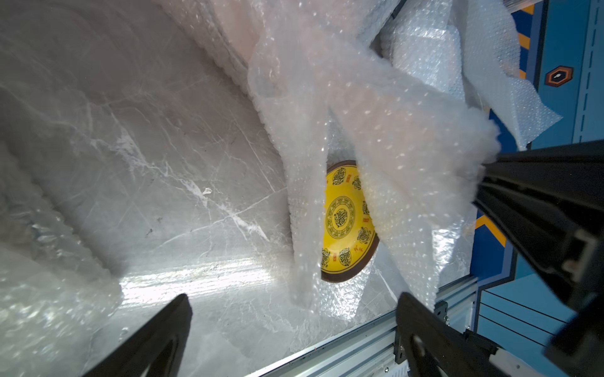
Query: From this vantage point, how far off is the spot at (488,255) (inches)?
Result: 23.6 in.
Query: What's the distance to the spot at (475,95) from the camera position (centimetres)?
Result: 51.6 cm.
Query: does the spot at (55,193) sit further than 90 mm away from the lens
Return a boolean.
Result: True
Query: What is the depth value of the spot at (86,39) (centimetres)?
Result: 14.7 cm.
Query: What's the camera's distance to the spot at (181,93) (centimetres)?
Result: 18.0 cm.
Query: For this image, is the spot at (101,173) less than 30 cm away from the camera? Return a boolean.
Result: True
